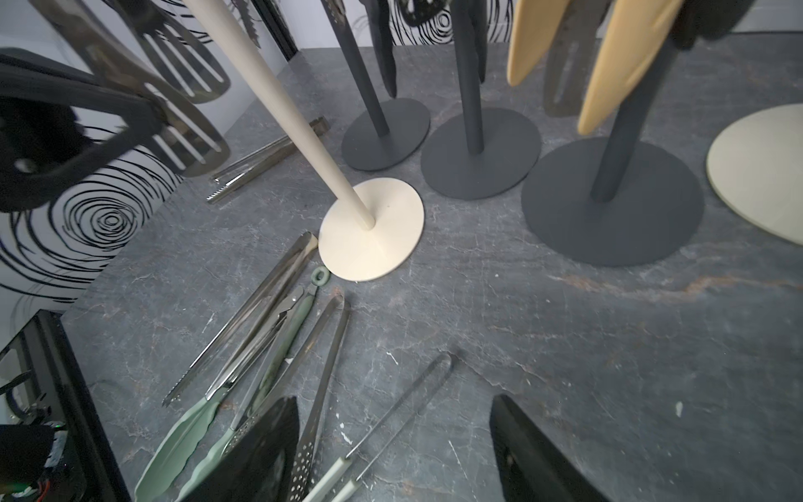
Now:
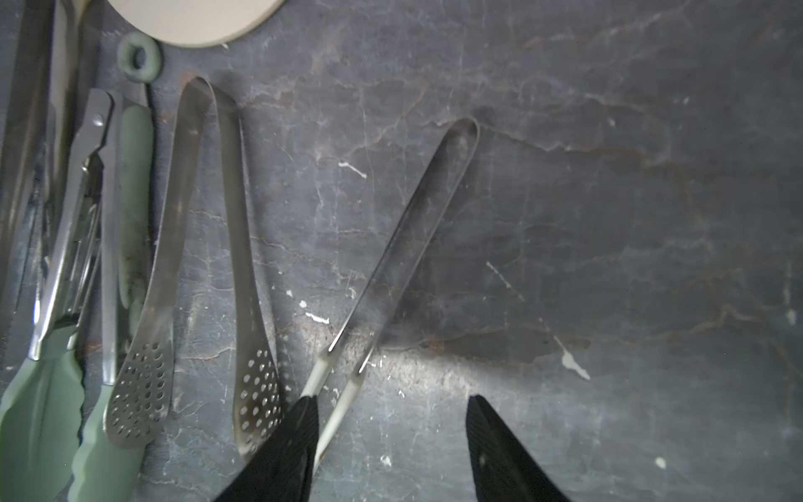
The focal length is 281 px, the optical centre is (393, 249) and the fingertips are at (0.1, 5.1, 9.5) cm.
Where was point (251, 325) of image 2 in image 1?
[311, 429]
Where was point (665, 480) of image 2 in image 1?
out of view
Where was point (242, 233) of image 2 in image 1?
[328, 371]
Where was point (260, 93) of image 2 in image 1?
[363, 306]
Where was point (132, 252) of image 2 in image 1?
[276, 361]
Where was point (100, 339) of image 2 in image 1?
[235, 402]
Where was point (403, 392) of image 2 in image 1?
out of view
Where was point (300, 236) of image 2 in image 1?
[354, 384]
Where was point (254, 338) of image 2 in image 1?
[309, 437]
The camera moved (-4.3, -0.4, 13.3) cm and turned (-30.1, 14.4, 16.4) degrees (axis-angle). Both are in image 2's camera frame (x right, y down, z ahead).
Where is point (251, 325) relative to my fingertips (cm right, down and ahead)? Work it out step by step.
Match in image 1: (311, 429)
Lens distortion: small, but non-square pixels can throw off triangulation
Estimated depth ≈ 13.8 cm
Right of the camera ≈ -7.0 cm
Down from the camera ≈ 3.5 cm
Offset = (right, down, depth) - fingertips = (-7.0, 3.5, 13.8) - (0.1, 5.1, 9.5) = (-7.1, -1.6, 4.3) cm
If I closed now, would that point be between the fingertips? no
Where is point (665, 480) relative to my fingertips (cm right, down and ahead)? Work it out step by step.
Match in image 1: out of view, so can't triangulate
Estimated depth ≈ 12.7 cm
Right of the camera ≈ 12.4 cm
Down from the camera ≈ 9.7 cm
Offset = (right, down, depth) - fingertips = (12.4, 9.7, 12.7) - (0.1, 5.1, 9.5) = (12.3, 4.6, 3.2) cm
If I closed now, would that point be between the fingertips? no
